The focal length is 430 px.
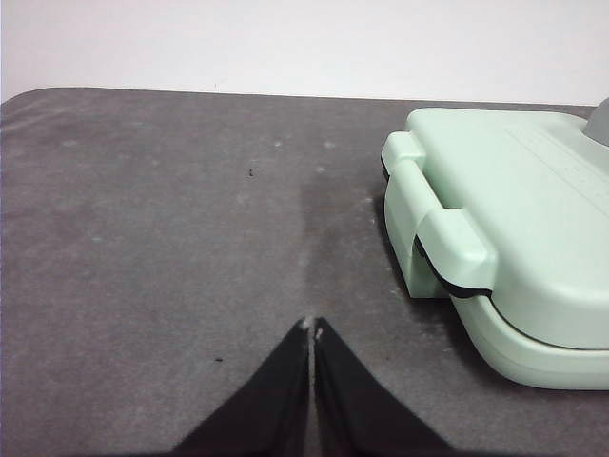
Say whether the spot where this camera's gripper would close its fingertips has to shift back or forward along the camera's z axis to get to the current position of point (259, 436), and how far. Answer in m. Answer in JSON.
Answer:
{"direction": "back", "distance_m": 0.053}

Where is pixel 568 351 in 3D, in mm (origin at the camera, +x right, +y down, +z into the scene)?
(121, 58, 205)

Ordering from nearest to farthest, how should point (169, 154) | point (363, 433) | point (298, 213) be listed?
point (363, 433) → point (298, 213) → point (169, 154)

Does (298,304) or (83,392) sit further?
(298,304)

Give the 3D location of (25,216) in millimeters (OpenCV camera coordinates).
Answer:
(-240, -10, 363)

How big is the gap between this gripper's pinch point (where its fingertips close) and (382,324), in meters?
0.169

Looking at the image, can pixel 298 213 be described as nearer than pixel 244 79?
Yes

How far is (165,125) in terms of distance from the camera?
55.4 cm

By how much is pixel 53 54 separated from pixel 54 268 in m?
0.476

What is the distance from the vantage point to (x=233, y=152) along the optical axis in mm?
494

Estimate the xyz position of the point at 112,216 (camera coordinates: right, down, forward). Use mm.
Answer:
(-170, -11, 370)

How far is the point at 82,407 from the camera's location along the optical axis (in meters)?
0.222

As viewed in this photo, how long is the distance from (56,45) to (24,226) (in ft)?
1.344

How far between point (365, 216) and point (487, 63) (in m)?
0.455

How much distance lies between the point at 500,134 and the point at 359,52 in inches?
15.47

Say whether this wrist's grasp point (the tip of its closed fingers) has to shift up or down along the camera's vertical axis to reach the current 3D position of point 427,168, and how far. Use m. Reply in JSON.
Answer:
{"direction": "up", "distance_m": 0.074}

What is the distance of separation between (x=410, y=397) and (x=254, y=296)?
0.393 ft

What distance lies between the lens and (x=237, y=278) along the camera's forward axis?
0.313 meters

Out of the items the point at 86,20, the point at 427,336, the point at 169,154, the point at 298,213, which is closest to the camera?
the point at 427,336

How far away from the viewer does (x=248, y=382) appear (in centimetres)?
8.7

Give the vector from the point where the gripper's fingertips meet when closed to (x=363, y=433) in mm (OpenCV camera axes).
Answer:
(7, 3, -53)

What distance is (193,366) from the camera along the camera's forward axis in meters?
0.247

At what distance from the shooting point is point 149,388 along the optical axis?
234mm

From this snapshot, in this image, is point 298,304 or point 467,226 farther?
point 298,304

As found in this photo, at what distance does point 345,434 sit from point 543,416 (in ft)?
0.690

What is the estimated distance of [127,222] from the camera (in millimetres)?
363

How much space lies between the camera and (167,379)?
0.239 m
